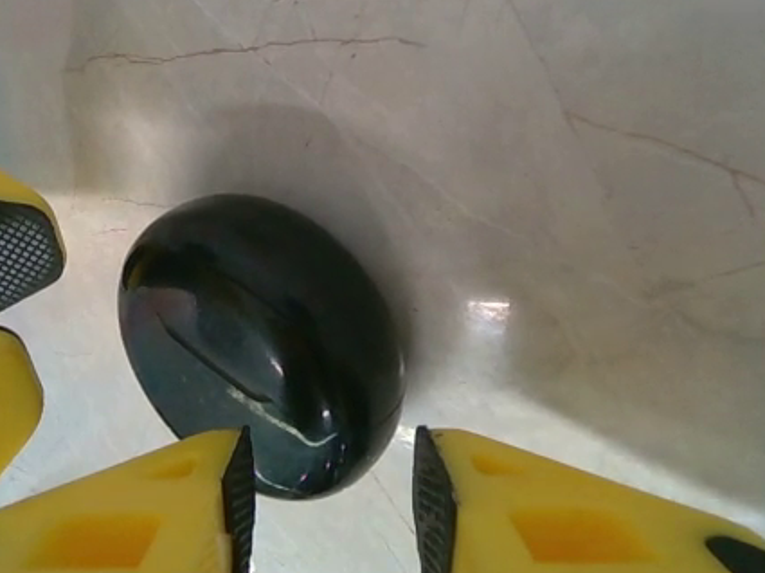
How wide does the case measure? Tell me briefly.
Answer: The span of the case from edge to edge is 46 mm.
